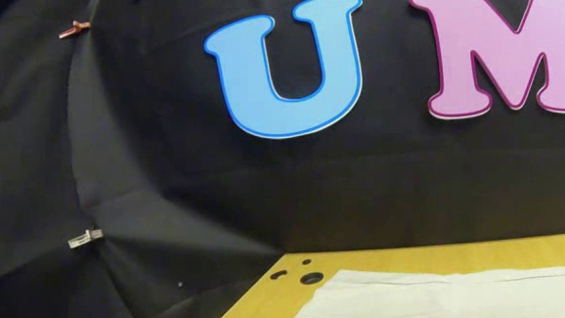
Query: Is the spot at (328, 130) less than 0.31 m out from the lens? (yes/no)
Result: No
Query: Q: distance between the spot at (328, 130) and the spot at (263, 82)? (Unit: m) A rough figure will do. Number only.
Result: 0.17
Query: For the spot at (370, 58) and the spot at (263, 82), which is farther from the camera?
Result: spot at (263, 82)
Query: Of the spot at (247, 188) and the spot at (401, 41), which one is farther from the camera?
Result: spot at (247, 188)
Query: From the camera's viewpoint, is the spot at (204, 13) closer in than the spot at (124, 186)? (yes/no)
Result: Yes
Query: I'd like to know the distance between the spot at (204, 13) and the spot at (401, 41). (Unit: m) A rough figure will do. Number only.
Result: 0.45
